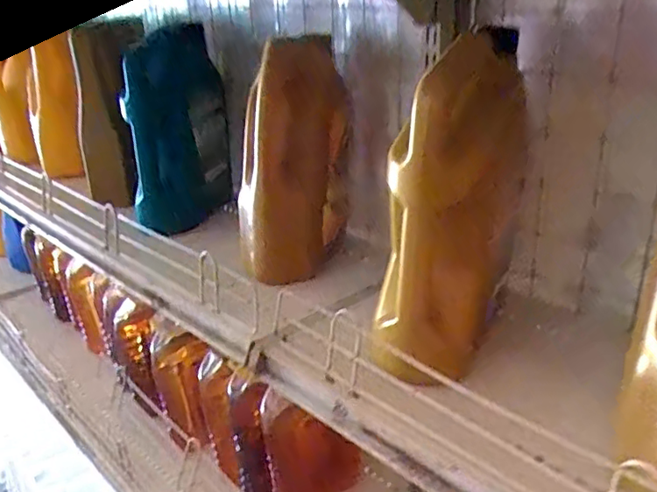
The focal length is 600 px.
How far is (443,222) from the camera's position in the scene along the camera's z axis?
1.660ft

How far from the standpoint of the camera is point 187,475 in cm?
94.7

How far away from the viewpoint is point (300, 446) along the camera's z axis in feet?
2.830

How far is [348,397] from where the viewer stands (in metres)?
0.531

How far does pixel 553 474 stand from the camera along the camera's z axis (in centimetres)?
41.8

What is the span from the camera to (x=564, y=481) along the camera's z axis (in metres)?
0.412

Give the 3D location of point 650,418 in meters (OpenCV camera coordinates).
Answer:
(0.212, 0.114, 0.393)

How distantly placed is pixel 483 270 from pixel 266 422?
0.427 m

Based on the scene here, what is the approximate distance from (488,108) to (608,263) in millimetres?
265

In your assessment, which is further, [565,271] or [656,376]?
[565,271]

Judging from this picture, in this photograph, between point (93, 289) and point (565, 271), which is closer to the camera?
point (565, 271)

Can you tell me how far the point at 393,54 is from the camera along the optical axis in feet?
2.845

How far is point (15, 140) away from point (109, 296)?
1.372 ft

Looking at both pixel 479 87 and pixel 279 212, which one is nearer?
pixel 479 87

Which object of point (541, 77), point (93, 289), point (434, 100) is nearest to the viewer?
point (434, 100)

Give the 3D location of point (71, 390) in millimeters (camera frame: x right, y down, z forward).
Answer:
(-488, 275, 1132)

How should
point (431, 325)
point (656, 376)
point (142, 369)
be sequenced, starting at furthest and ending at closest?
point (142, 369)
point (431, 325)
point (656, 376)

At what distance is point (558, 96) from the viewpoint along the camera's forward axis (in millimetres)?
642

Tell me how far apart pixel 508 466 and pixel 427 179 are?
225mm

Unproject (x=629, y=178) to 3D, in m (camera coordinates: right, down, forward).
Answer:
(0.314, -0.071, 0.623)

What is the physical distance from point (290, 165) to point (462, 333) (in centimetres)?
32.9

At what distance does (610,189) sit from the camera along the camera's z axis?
63.2 cm

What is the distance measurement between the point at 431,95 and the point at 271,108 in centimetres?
37.2
